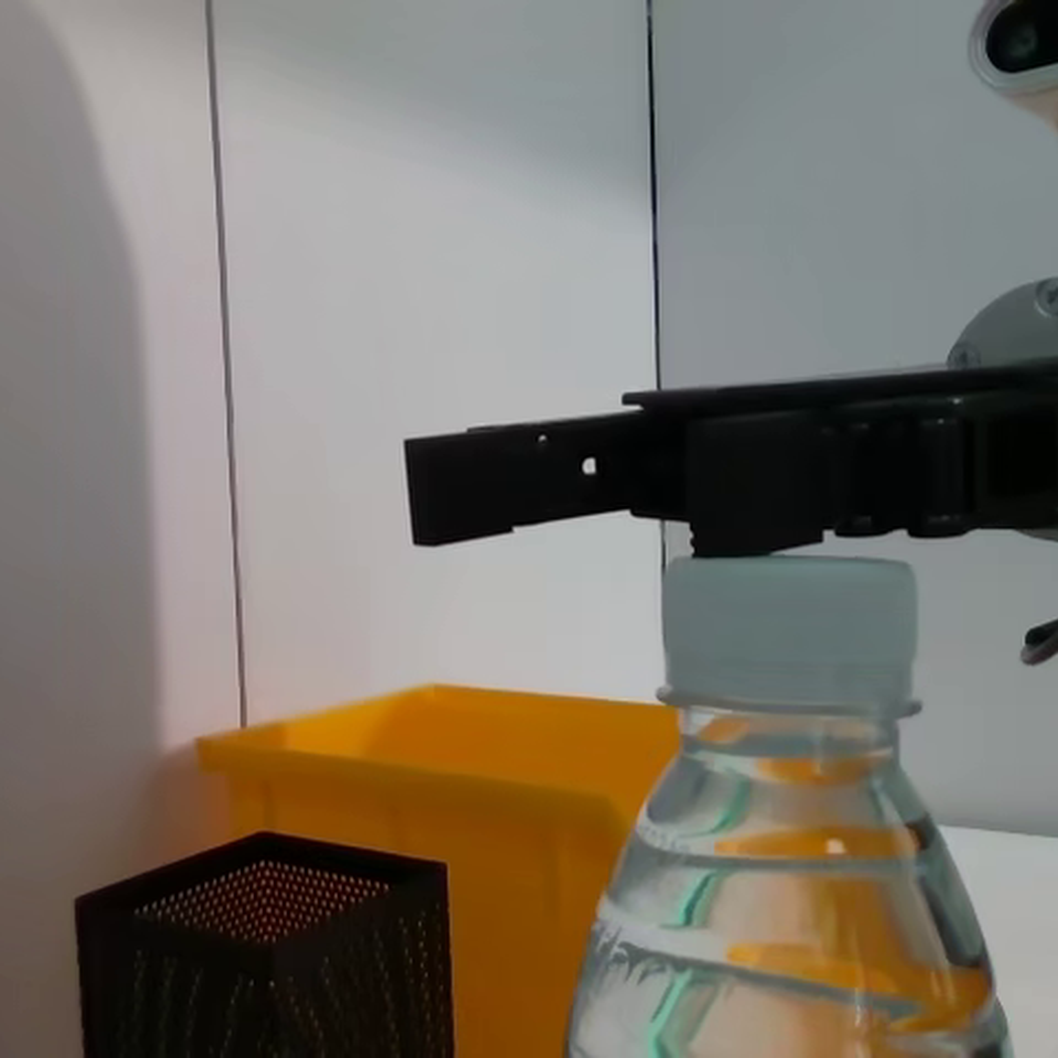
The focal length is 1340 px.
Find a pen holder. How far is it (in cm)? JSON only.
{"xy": [258, 951], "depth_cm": 31.4}
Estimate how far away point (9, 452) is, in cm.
45.4
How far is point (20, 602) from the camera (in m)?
0.458
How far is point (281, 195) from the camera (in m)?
0.566
